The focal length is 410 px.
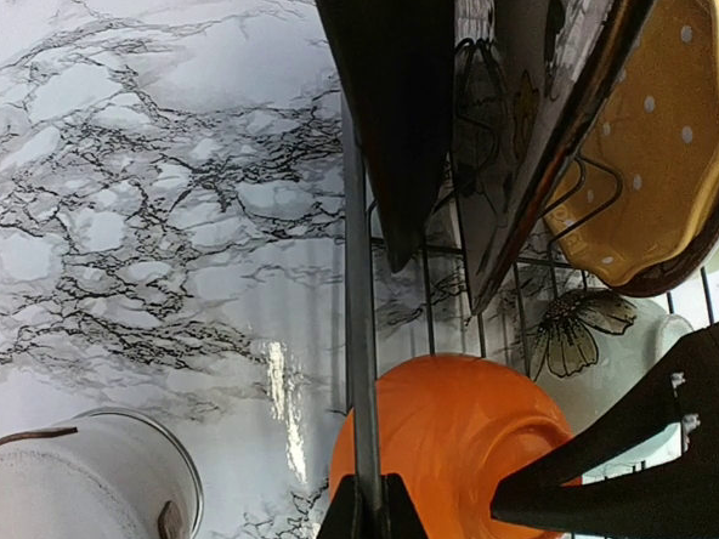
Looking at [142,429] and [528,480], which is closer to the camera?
[528,480]

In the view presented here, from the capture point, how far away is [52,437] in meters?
0.08

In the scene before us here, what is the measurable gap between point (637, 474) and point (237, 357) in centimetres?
16.1

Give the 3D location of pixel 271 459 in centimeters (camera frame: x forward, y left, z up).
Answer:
(17.0, 4.0, -8.6)

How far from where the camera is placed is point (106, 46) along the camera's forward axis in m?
0.20

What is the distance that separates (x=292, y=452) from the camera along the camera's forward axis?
0.570ft

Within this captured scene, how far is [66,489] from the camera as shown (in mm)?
75

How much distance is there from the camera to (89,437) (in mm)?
98

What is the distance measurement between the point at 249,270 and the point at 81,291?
0.08m

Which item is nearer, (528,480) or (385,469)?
(528,480)

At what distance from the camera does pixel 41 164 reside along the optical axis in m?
0.17

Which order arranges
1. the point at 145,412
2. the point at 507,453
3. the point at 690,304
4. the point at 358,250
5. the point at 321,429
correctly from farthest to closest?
the point at 690,304 → the point at 321,429 → the point at 145,412 → the point at 507,453 → the point at 358,250

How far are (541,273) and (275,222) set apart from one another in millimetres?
169

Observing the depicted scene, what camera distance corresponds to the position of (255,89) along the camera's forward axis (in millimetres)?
223

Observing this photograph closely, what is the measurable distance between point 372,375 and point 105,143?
0.19 meters

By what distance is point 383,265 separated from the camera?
216mm

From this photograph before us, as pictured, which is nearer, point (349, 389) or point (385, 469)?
point (385, 469)

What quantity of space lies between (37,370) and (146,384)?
0.06m

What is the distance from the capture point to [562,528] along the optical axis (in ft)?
0.28

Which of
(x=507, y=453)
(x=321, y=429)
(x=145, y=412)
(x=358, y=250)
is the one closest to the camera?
(x=358, y=250)

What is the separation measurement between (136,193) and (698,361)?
236 millimetres

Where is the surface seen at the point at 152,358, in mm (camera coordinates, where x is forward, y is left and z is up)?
(167, 94, -40)

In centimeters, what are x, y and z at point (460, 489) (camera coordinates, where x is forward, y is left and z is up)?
(11.6, -3.2, -7.1)
